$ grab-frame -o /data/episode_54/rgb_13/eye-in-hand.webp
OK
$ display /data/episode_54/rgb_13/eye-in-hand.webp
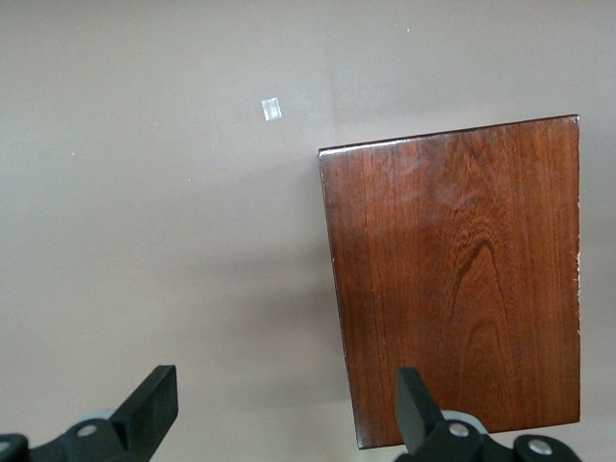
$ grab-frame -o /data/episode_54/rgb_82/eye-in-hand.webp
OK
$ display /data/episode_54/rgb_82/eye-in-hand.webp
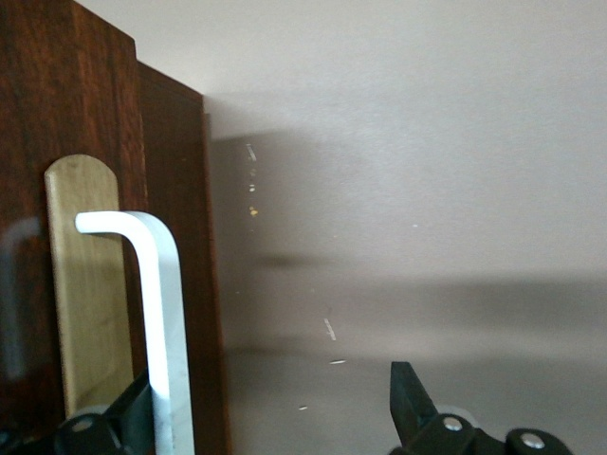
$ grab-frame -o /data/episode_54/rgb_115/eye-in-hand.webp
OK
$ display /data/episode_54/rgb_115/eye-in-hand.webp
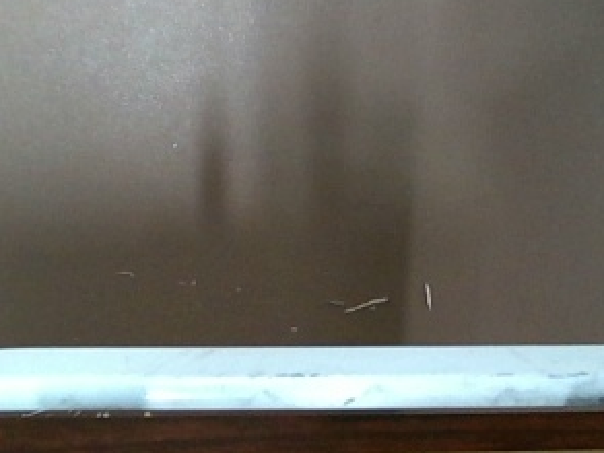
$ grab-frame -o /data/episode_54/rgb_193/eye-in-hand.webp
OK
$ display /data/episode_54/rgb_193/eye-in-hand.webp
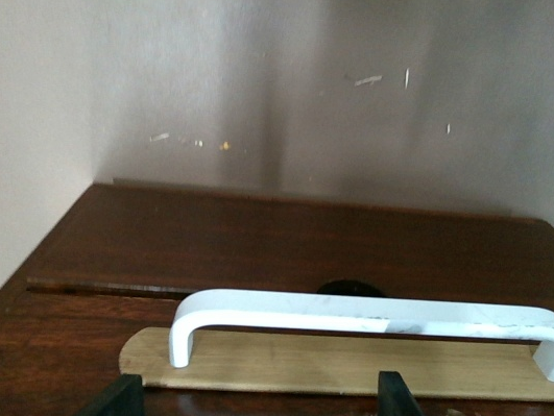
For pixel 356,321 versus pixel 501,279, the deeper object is pixel 501,279.
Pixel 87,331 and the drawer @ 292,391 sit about 9.1 centimetres from each other.
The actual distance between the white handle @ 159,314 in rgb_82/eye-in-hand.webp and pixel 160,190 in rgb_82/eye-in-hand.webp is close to 12.3 centimetres.
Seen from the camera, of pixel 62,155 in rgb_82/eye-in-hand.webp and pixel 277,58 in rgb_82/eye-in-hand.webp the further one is pixel 277,58 in rgb_82/eye-in-hand.webp.
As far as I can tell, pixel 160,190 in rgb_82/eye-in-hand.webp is 22.4 centimetres from the camera.
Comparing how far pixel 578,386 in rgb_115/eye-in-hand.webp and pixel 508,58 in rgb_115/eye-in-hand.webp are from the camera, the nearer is pixel 578,386 in rgb_115/eye-in-hand.webp.
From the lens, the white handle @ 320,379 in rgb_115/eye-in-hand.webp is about 15.6 centimetres away.
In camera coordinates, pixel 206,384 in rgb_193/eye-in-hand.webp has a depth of 15.2 centimetres.
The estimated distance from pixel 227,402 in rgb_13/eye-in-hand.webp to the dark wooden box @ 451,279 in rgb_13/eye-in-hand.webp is 46.1 centimetres.
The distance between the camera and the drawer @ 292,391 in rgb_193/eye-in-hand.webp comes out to 15.3 centimetres.
